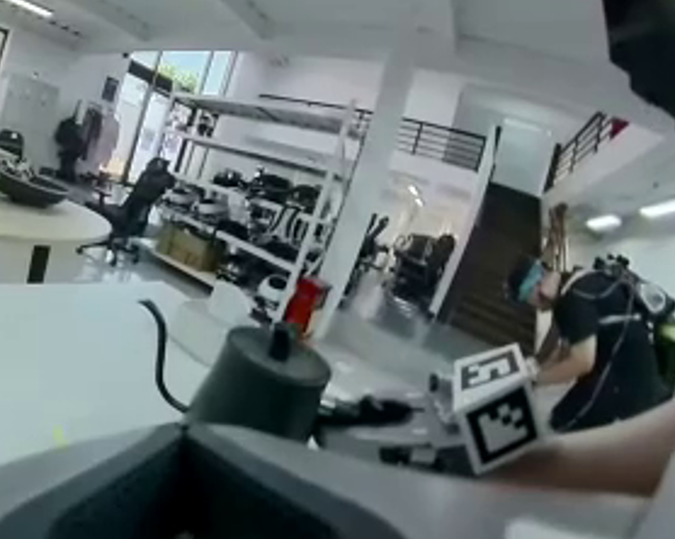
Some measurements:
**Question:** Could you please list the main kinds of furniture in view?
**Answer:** Shelves, tables and chairs

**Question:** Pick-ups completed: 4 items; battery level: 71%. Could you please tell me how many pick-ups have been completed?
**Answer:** 4 items have been picked up so far.

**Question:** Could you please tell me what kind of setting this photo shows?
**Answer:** A bright indoor workshop or office

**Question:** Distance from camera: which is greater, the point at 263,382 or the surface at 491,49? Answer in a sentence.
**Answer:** I'd go with the surface at 491,49.

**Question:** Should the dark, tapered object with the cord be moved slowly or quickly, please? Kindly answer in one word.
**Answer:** Slowly

